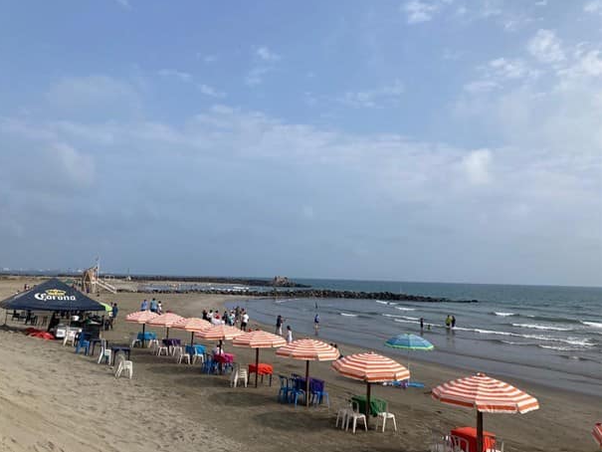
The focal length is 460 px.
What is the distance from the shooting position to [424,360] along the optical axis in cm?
2167

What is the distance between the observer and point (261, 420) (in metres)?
9.81

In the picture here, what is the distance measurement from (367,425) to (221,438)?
310cm

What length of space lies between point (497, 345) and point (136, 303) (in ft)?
103

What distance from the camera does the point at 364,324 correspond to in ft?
130

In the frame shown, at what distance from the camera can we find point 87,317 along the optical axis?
72.9 feet

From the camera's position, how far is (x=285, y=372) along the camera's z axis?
15.4 m

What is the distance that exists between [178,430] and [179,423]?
44cm

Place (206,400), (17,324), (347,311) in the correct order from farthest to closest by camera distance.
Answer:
(347,311), (17,324), (206,400)

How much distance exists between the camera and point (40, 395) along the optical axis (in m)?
8.55

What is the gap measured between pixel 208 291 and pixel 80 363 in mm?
67329

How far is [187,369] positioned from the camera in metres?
14.4

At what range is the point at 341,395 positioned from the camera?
12.7 m

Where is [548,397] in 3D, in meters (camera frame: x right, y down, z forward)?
(8.34, 5.79, 15.52)

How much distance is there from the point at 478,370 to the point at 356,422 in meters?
12.3

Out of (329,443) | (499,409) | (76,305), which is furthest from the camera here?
(76,305)

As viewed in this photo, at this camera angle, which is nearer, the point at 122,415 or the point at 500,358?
the point at 122,415

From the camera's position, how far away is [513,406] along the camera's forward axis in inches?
278

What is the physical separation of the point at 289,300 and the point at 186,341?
176ft

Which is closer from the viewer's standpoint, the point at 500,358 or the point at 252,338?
the point at 252,338

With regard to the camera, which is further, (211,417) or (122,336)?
(122,336)

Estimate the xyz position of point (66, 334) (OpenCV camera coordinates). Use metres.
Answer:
(-8.54, 3.94, 16.70)

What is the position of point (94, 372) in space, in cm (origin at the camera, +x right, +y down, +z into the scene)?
(-556, 395, 1234)
